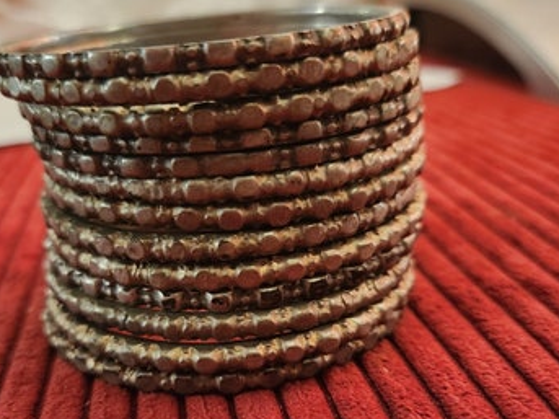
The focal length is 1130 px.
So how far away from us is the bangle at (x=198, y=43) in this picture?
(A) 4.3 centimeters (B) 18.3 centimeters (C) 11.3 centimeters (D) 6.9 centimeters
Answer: B
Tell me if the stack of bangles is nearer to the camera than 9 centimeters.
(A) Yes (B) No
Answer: B
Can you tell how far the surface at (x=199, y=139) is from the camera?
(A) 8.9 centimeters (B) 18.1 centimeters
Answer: B
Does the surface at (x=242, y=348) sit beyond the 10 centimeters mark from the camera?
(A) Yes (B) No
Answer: A
